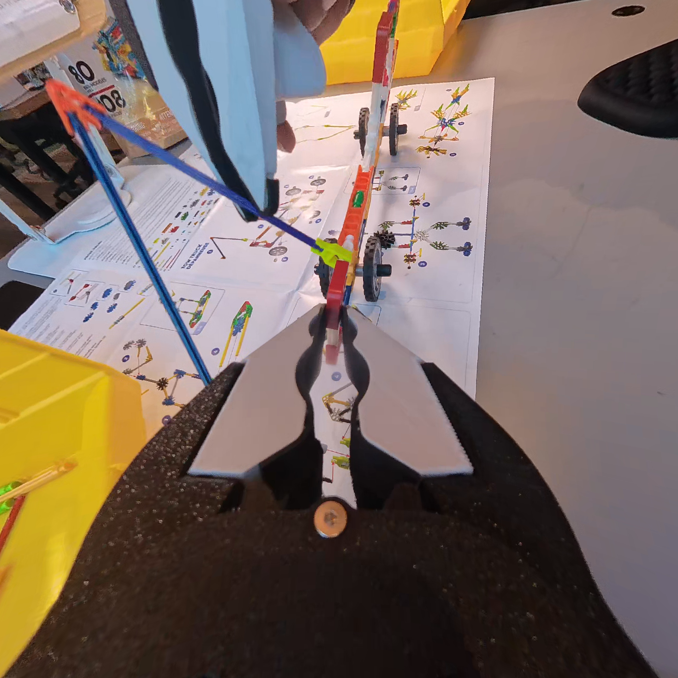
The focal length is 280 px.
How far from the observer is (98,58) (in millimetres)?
385

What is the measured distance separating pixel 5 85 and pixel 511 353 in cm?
195.2

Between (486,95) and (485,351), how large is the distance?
1.184ft

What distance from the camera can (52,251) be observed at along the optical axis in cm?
35.7

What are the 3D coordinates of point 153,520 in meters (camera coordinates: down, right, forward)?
(0.035, -0.036, 0.055)

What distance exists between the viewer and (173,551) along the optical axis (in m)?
0.048

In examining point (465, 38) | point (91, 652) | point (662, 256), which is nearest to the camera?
point (91, 652)

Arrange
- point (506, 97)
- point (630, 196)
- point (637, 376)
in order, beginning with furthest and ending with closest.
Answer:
point (506, 97), point (630, 196), point (637, 376)

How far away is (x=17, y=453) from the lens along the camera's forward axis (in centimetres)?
17.9

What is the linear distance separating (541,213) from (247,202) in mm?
240

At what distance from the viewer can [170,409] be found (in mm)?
207

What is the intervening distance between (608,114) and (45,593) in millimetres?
561

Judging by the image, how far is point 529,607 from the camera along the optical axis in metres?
0.042

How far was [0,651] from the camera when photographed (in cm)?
14.6

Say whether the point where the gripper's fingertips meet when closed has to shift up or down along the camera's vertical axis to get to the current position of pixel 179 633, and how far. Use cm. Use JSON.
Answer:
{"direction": "down", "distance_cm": 5.5}

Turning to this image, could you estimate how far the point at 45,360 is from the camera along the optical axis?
14.9cm

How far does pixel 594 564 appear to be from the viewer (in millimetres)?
124

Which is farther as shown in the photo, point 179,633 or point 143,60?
point 143,60

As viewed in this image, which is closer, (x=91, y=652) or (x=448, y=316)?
(x=91, y=652)

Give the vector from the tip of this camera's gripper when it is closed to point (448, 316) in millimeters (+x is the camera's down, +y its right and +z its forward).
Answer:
(-2, 78, 49)

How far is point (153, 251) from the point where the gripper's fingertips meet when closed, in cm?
27.7

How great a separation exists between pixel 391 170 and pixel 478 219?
11.9cm

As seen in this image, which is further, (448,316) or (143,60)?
(448,316)

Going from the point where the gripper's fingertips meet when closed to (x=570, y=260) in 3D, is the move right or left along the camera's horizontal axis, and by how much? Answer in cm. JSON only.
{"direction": "right", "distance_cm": 16.7}

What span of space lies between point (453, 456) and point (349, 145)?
0.393m

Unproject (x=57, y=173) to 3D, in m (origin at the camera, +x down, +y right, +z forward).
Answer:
(-0.825, -1.404, 1.418)

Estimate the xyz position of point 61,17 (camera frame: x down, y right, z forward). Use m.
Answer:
(-0.308, -0.266, 0.273)
